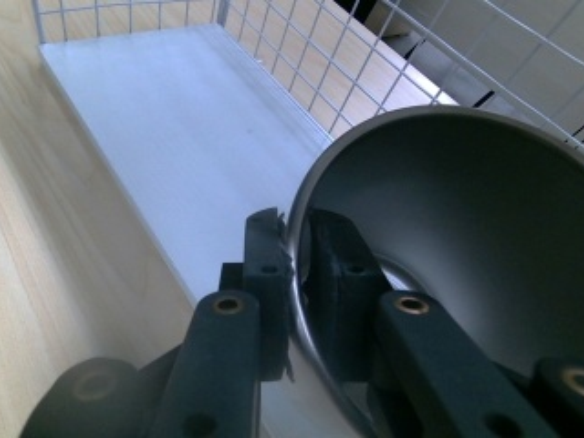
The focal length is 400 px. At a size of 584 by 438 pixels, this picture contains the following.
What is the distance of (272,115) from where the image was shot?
0.29m

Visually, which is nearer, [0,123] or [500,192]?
[500,192]

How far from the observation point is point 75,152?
0.775ft

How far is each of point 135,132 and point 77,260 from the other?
89 mm

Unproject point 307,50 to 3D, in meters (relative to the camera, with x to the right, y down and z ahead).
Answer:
(0.014, -0.162, 0.381)

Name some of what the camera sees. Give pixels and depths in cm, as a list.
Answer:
- grey metal bowl [497,274]: 17.0 cm

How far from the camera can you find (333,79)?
1.193ft

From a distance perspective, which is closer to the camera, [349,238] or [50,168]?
[349,238]

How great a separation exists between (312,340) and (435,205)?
0.367 ft

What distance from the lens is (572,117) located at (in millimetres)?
1259

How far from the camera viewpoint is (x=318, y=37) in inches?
16.17

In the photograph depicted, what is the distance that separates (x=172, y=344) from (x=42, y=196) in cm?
11.3

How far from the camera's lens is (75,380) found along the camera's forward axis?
54 millimetres

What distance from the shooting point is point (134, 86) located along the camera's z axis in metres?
0.27

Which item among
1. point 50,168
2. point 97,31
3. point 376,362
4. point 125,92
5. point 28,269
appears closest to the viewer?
point 376,362

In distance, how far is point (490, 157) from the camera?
151 millimetres

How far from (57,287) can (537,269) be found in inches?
8.24

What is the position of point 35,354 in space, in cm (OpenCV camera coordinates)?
(-11.3, 6.0, 16.6)
